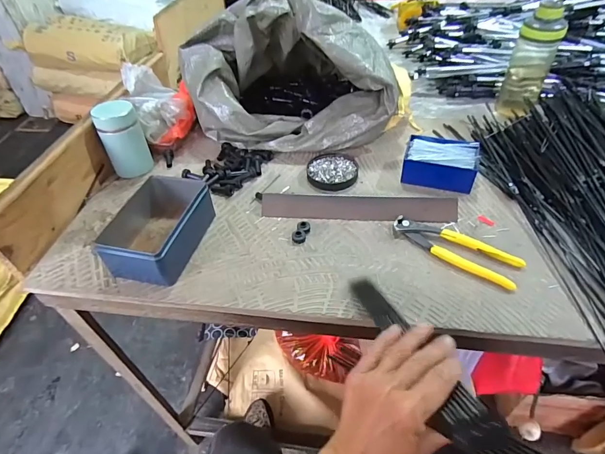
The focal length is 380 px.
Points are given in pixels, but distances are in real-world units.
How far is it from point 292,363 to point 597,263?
0.803m

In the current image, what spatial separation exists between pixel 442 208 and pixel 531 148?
221mm

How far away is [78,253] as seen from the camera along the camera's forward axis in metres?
0.543

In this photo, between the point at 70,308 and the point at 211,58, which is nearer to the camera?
the point at 70,308

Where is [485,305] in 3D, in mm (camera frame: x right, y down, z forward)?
(216, 93, 444)

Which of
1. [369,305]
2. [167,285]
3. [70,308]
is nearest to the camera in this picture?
[369,305]

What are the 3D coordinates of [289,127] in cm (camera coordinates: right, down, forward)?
(-2.3, -17.7, 67.5)

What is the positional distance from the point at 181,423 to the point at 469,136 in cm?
97.9

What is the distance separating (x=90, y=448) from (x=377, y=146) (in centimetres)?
122.5

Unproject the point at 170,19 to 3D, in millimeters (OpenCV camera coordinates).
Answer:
(-299, -471, 860)

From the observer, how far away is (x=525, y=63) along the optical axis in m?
0.729

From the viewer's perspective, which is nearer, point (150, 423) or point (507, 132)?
point (507, 132)

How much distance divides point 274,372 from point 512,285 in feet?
2.594

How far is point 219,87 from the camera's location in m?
0.655

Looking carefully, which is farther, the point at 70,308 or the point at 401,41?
the point at 401,41

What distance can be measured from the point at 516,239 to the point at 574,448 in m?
0.850

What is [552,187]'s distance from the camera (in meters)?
0.556

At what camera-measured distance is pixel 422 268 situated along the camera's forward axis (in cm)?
49.1

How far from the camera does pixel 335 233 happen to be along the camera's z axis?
54.4 cm

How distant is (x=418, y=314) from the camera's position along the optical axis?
0.440 metres

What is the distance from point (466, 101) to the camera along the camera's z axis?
830 mm

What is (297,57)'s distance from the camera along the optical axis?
2.635ft

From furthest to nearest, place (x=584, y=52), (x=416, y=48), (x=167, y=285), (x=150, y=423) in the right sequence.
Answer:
(x=150, y=423)
(x=416, y=48)
(x=584, y=52)
(x=167, y=285)
